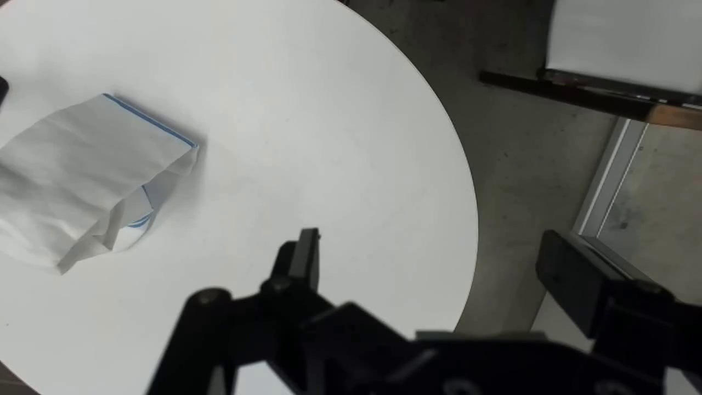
Q1. farther from camera: the white cloth at [81, 159] or the point at [566, 295]? Answer in a sentence.
A1. Of the white cloth at [81, 159] and the point at [566, 295], the one farther from the camera is the white cloth at [81, 159].

Q2. If I'm looking through this camera, how far away is the point at [21, 140]? Answer in a sentence.
A2. The point at [21, 140] is at a depth of 44.8 cm.

Q3. Checking: how far is the white cloth at [81, 159] from the point at [566, 295]? Reply in plain English.
A3. Straight-line distance, the white cloth at [81, 159] to the point at [566, 295]: 49.0 cm.

Q4. Which is closer to where the photo was taken from, the bench at [329, 137] or the point at [486, 70]? Answer in a sentence.
A4. Of the bench at [329, 137] and the point at [486, 70], the camera is closer to the bench at [329, 137].

Q5. Is the point at [434, 122] at a shallower depth than the point at [102, 246]? Return a boolean.
A5. false

Q6. Is it the case that the point at [520, 129] is closer to the camera than the point at [50, 291]? Return a boolean.
A6. false

Q7. How far is the bench at [329, 137] away from the point at [520, 129]? Answer in a sentence.
A7. In the real scene, the bench at [329, 137] and the point at [520, 129] are separated by 91.5 cm, point to point.

Q8. How distant is the point at [21, 140] from the point at [50, 291]? Reply in plain English.
A8. Straight-line distance, the point at [50, 291] to the point at [21, 140]: 34.9 cm.

